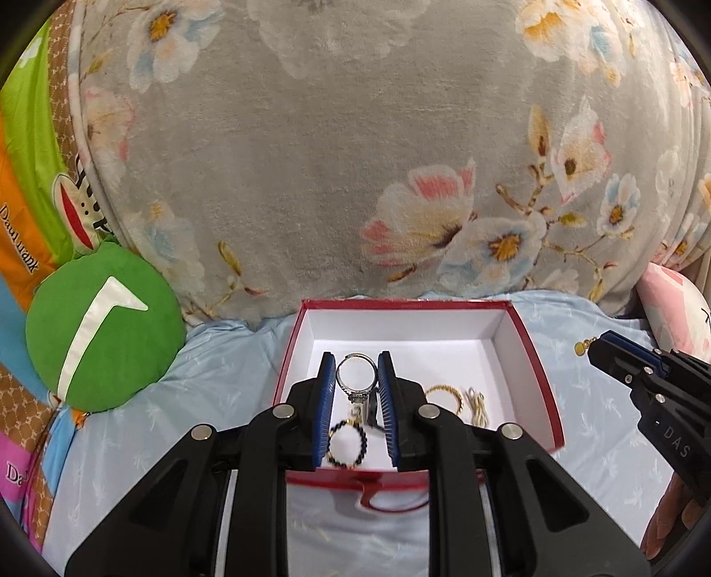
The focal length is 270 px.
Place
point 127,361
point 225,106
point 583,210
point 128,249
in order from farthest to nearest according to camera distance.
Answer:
1. point 128,249
2. point 583,210
3. point 127,361
4. point 225,106

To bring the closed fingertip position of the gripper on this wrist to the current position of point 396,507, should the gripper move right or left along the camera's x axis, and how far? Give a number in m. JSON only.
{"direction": "right", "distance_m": 0.047}

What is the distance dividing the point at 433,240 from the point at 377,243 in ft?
0.30

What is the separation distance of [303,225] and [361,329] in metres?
0.18

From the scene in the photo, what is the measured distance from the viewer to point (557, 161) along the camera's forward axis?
0.32m

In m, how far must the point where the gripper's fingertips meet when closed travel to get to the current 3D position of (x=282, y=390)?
0.21

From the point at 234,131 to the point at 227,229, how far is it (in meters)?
0.15

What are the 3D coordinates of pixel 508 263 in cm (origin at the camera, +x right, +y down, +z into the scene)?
(28.9, -4.6, 46.1)

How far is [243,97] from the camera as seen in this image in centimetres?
25.9

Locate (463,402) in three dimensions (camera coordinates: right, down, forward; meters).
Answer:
(0.155, 0.164, 0.348)

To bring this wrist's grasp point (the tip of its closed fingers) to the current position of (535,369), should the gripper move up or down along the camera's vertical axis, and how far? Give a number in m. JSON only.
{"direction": "down", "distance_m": 0.074}

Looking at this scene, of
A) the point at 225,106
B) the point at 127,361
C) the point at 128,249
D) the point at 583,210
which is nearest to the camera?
the point at 225,106

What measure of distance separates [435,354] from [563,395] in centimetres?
25.0

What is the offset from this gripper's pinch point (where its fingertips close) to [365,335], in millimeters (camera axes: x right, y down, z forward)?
(17, 42, 311)

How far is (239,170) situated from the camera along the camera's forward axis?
324 mm

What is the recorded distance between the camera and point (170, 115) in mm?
254

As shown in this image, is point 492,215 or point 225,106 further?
point 492,215

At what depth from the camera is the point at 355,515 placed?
233 millimetres

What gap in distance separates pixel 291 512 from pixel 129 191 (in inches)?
20.84

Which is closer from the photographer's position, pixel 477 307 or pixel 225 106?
pixel 225 106

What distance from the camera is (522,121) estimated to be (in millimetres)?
285

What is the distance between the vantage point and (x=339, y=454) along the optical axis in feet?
0.98

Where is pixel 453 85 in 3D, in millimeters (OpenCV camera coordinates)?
(121, -251, 255)

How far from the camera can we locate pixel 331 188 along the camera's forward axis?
35.4 cm

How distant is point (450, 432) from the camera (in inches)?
2.51

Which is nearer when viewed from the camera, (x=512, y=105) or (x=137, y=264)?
(x=512, y=105)

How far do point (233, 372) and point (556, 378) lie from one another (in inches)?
22.04
